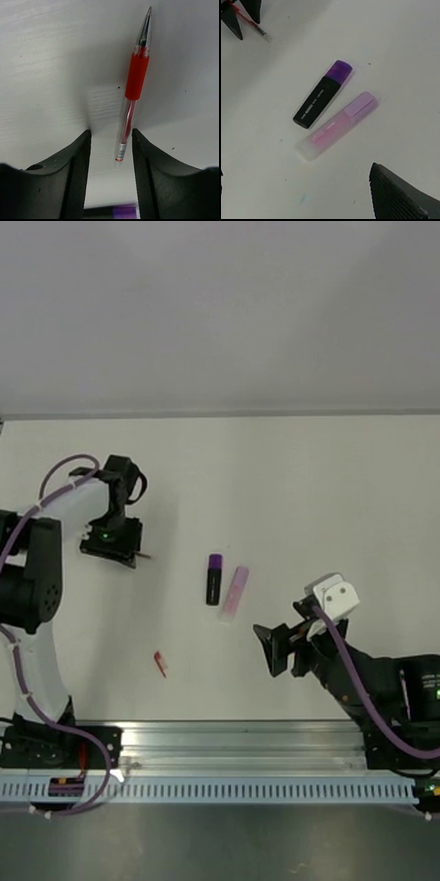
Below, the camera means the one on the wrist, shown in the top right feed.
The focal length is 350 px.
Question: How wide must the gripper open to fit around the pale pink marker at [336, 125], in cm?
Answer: 2.5 centimetres

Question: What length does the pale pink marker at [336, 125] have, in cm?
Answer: 11.6 centimetres

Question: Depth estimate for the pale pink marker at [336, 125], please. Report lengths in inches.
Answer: 16.3 inches

